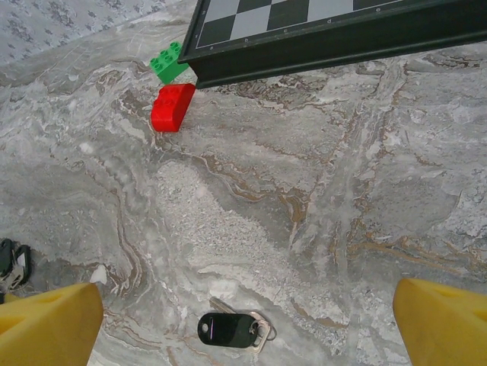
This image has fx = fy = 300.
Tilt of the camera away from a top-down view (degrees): 35
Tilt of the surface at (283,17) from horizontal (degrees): 0
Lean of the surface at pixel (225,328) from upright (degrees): 85
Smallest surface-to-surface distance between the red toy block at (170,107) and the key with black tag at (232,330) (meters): 0.192
